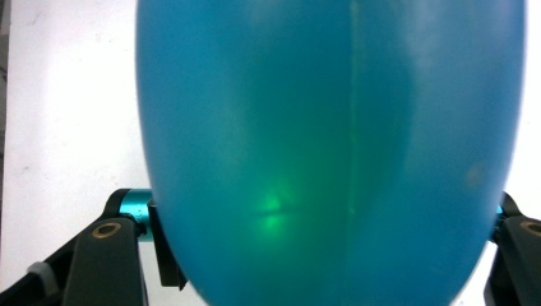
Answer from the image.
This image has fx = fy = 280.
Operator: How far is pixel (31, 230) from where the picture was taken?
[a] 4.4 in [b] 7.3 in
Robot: b
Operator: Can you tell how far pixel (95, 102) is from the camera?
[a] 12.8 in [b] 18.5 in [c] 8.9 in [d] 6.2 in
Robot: c
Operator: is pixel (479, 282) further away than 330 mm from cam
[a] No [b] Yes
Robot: a
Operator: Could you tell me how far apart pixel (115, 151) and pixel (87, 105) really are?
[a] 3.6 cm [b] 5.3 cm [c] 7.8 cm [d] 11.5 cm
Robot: b
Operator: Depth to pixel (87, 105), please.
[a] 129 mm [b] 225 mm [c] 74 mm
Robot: b
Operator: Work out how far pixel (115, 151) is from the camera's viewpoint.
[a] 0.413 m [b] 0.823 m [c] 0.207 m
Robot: c
